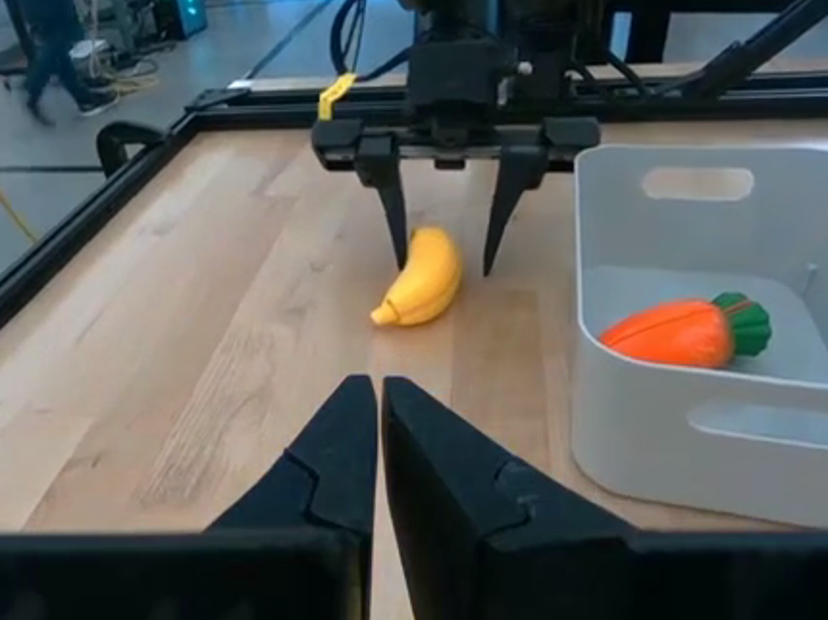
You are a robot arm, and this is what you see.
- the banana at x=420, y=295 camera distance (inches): 14
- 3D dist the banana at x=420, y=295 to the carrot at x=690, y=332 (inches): 5
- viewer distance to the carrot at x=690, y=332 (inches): 11
